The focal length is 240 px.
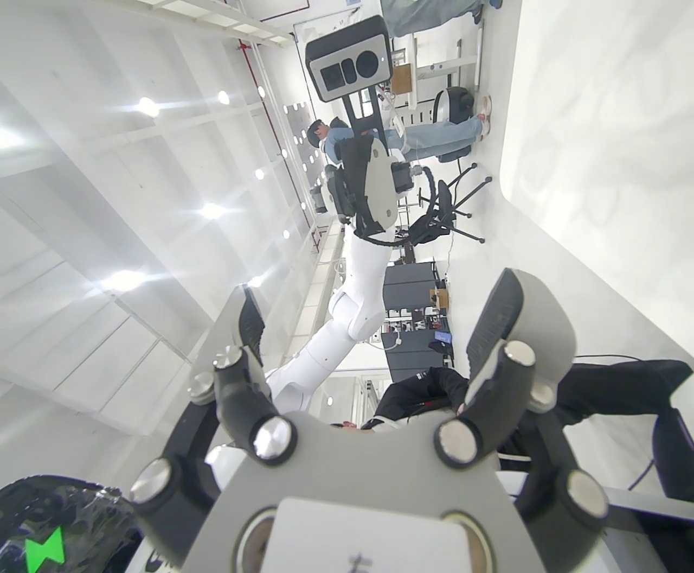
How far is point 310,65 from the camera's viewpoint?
18.8 centimetres

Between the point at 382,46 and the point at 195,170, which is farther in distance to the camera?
the point at 195,170

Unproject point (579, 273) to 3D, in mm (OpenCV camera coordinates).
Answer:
(1094, 27, 1246)

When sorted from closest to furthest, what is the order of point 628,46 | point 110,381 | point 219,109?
point 628,46 → point 110,381 → point 219,109

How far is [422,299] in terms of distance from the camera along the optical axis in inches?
182.58

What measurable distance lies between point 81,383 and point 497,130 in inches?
189.49

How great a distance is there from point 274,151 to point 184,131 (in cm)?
212.6

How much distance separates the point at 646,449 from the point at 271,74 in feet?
25.40

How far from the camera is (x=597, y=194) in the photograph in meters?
0.27

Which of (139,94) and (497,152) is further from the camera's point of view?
(139,94)

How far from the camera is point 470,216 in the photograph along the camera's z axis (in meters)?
2.89

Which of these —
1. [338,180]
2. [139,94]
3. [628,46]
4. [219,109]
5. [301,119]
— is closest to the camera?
[338,180]

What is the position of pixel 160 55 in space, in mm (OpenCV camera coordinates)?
(-3212, -3281, 3730)

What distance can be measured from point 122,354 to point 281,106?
580.7cm

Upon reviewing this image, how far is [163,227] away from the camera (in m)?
3.51

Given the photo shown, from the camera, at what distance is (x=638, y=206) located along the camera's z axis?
0.22m

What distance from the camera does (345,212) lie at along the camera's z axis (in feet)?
0.51

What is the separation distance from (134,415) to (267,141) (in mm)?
5484

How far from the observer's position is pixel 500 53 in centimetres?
180.0

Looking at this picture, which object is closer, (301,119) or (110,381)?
(110,381)

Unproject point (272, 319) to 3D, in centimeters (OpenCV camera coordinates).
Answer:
(-190.7, 102.8, 481.7)

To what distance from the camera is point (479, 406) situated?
6.2cm

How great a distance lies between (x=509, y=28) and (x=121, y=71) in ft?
15.49
